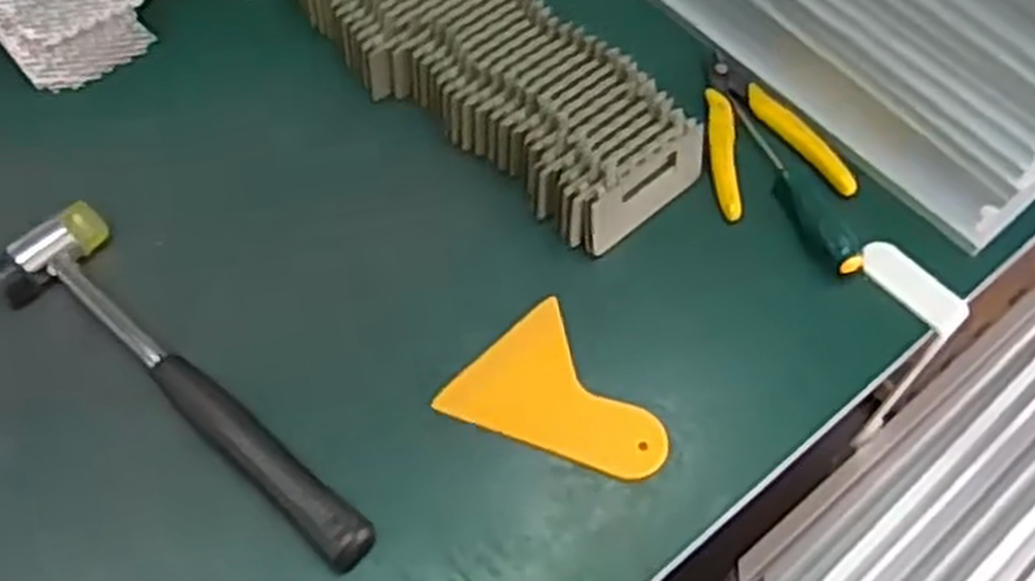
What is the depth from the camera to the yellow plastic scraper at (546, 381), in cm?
47.8
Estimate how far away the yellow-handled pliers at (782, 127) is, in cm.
56.8
